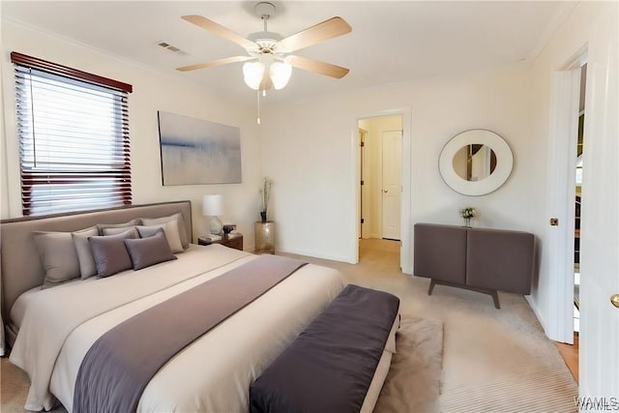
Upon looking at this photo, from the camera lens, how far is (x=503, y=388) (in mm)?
1836

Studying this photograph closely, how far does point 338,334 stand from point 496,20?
2622 mm

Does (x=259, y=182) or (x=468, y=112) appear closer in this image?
(x=468, y=112)

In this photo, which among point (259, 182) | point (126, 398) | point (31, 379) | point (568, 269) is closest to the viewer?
point (126, 398)

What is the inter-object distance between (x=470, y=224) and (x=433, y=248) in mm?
646

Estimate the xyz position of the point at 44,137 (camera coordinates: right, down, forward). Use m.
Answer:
(-2.28, -0.59, 2.46)

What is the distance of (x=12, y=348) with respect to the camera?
205cm

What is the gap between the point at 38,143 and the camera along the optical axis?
7.98 feet

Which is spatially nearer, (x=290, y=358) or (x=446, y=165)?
(x=290, y=358)

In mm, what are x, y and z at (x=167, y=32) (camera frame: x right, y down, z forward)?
(-1201, -1475, 2428)

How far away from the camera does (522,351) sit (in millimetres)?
2199

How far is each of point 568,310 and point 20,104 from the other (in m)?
4.71

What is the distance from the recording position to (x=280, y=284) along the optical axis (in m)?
2.17

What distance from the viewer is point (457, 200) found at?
3.52 m

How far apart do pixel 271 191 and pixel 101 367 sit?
152 inches

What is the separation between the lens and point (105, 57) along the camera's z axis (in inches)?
112

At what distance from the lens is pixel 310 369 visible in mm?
1344

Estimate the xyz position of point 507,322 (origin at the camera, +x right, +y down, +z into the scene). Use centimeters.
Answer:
(181, 106, 262)

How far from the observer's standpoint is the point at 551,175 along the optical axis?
233cm

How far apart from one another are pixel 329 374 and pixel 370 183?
5094 mm

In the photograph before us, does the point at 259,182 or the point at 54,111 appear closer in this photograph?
the point at 54,111

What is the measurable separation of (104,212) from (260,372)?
231 centimetres

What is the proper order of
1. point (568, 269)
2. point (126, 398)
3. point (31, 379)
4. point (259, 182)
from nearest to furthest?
1. point (126, 398)
2. point (31, 379)
3. point (568, 269)
4. point (259, 182)
